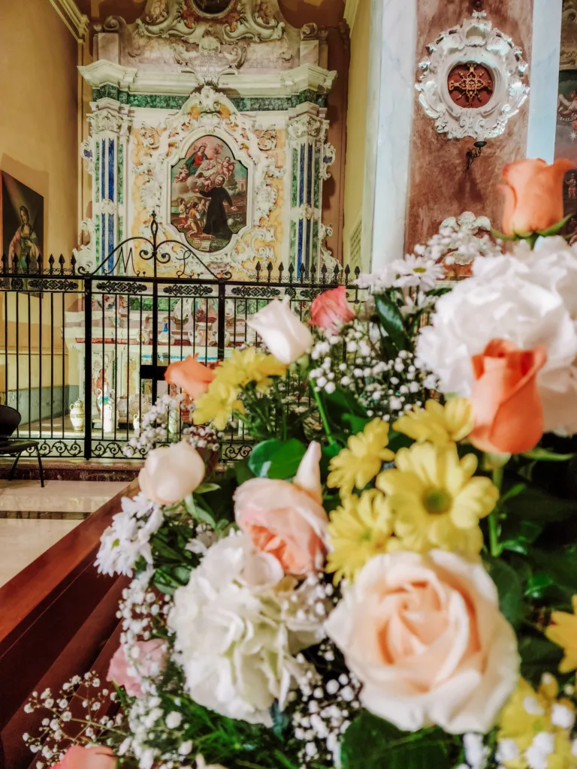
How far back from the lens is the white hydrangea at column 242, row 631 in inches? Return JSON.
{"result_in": 13.0}

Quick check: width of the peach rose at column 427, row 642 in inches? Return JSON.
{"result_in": 3.2}

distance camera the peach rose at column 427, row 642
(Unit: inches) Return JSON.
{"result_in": 12.4}

